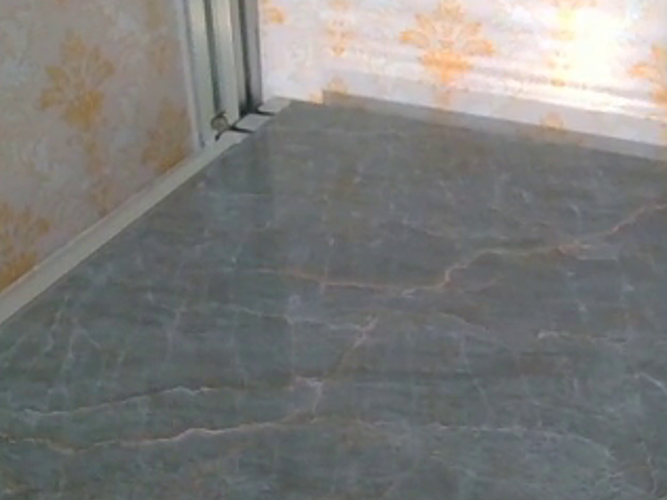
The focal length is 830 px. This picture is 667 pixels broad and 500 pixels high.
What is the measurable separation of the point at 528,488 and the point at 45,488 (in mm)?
146

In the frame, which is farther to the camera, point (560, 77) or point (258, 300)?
point (560, 77)

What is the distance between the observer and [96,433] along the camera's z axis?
280 mm

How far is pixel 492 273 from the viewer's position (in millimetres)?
353

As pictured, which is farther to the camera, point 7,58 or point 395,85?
point 395,85

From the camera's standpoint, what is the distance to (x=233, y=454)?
0.880 ft

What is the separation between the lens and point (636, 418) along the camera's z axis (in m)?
0.273

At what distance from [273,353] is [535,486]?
0.109 m

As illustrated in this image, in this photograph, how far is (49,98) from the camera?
44.3cm

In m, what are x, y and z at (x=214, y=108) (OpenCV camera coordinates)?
(-0.076, -0.092, 0.559)

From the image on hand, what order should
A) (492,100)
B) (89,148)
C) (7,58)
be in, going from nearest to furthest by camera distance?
1. (7,58)
2. (89,148)
3. (492,100)

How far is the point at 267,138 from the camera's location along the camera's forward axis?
474 mm

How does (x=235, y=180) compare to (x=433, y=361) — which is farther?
(x=235, y=180)

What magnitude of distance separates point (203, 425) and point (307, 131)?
9.45 inches

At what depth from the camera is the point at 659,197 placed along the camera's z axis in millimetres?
409

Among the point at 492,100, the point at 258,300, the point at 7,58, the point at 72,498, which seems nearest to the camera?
the point at 72,498

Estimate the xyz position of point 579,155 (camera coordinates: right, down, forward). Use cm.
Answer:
(13.8, -5.3, 45.3)

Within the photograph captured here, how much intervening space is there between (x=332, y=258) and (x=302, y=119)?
0.156 metres

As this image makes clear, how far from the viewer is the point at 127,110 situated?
502mm

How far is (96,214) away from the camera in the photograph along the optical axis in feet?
1.622

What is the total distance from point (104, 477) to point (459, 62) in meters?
0.344

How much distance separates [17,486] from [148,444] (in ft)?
0.127

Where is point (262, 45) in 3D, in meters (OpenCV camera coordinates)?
(-0.045, -0.136, 0.563)
